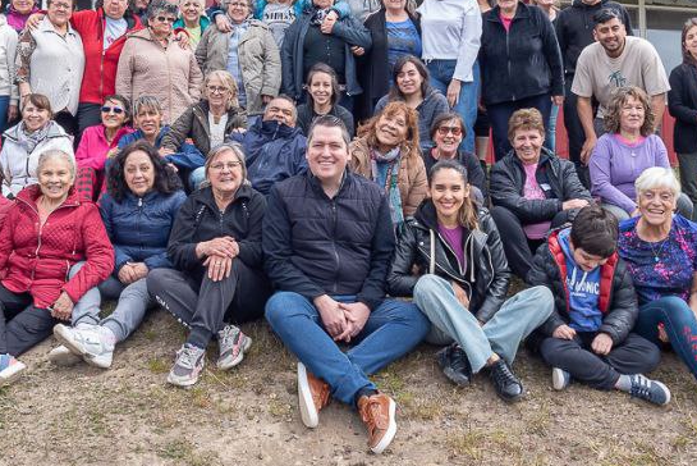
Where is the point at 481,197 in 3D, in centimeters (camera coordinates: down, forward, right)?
(-20, 458, 71)

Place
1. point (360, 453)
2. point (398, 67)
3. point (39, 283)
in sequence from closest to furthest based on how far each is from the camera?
point (360, 453), point (39, 283), point (398, 67)

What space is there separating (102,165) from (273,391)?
2049mm

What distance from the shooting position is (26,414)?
391 centimetres

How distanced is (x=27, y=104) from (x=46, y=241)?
3.85 feet

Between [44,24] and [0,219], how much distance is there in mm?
2006

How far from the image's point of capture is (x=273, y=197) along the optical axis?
4.42 meters

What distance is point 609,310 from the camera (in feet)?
14.4

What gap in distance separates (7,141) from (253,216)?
1920mm

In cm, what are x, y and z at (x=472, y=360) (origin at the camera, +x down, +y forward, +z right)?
(59, 410, 58)

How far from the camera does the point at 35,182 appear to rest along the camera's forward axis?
4.67 metres

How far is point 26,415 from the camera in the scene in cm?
390

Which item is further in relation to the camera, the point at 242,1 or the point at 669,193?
the point at 242,1

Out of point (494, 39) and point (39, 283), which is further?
point (494, 39)

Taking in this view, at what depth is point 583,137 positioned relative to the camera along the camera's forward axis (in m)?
6.08

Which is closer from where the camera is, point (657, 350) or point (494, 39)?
point (657, 350)

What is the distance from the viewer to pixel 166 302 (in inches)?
177

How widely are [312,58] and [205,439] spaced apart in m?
3.01

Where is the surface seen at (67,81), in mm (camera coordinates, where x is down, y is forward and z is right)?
(-1114, 5865, -2071)

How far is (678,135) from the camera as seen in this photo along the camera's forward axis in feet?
19.2

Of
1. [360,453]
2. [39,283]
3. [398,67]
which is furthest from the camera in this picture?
[398,67]

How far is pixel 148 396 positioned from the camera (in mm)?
4046

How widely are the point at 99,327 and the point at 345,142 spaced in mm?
1600
